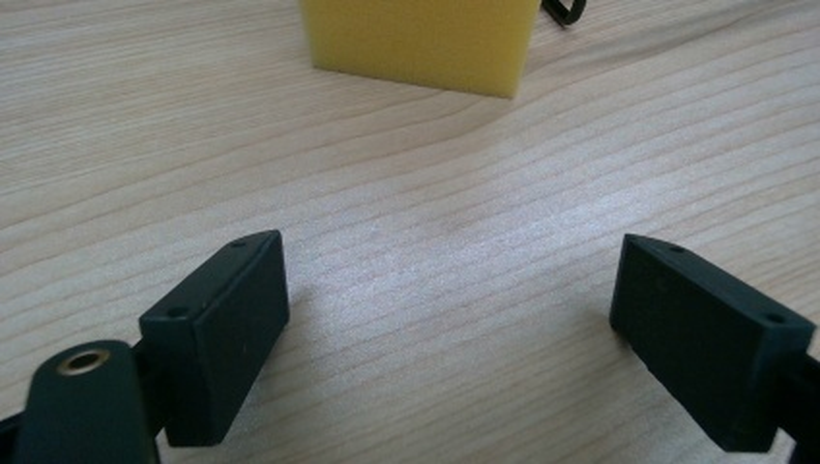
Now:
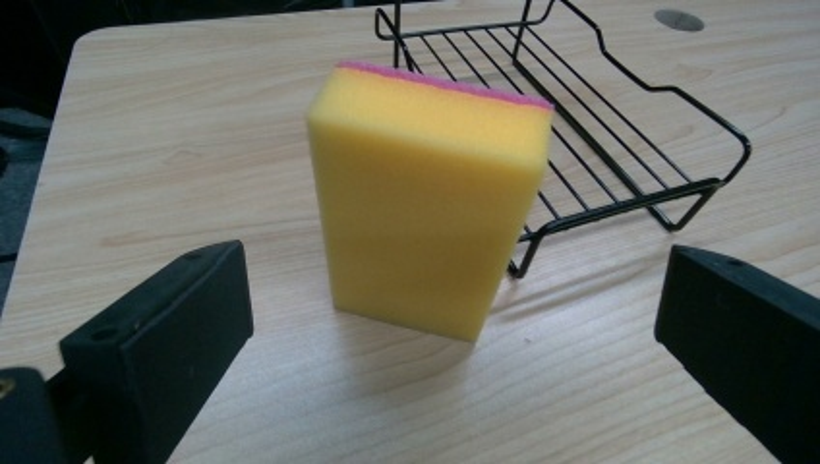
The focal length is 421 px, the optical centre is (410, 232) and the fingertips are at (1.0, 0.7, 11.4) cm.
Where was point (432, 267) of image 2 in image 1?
out of view
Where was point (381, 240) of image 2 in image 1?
out of view
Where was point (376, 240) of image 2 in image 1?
out of view
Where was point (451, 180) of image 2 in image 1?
out of view
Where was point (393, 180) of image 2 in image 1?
out of view
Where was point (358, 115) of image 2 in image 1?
out of view
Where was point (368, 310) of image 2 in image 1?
[360, 68]
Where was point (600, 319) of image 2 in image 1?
[692, 71]
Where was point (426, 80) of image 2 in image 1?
out of view
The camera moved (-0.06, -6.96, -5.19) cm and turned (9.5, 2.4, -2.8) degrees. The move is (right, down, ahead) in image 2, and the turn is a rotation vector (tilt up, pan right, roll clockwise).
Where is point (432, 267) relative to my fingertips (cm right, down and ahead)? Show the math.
Same point in image 1: out of view, so can't triangulate
Depth by eye ~ 15.5 cm
Right of the camera = (x - centre x) * depth / focal length = (432 - 410) * 15.5 / 421 = 0.8 cm
Down from the camera = (y - centre y) * depth / focal length = (267 - 232) * 15.5 / 421 = 1.3 cm
Offset = (right, down, depth) - fingertips = (0.8, 1.3, 15.5) - (1.0, 0.7, 11.4) = (-0.2, 0.6, 4.1) cm
Between the fingers? no
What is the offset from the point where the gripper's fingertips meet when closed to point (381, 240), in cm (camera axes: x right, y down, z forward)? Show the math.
Same point in image 1: out of view, so can't triangulate
Depth by eye ~ 15.0 cm
Right of the camera = (x - centre x) * depth / focal length = (381 - 410) * 15.0 / 421 = -1.0 cm
Down from the camera = (y - centre y) * depth / focal length = (240 - 232) * 15.0 / 421 = 0.3 cm
Offset = (right, down, depth) - fingertips = (-1.0, 0.3, 15.0) - (1.0, 0.7, 11.4) = (-2.0, -0.4, 3.6) cm
Between the fingers? no
